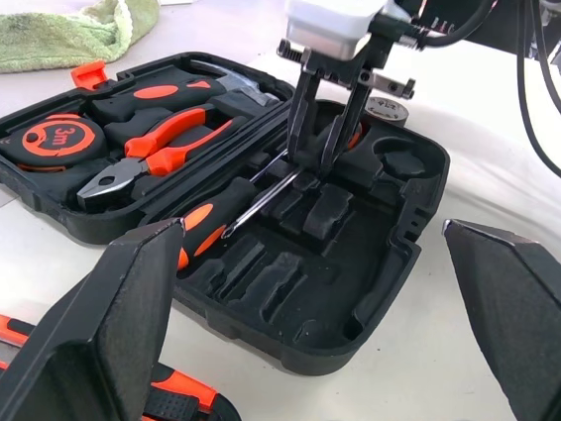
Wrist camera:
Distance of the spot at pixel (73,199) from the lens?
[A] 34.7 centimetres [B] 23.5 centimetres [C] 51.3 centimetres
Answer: B
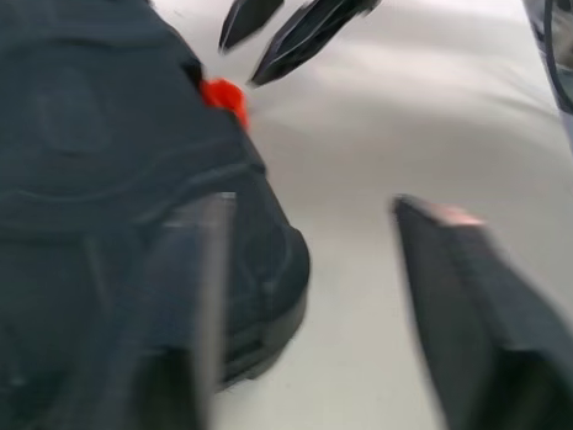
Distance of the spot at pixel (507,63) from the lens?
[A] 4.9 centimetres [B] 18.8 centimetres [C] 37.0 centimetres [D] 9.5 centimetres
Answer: C
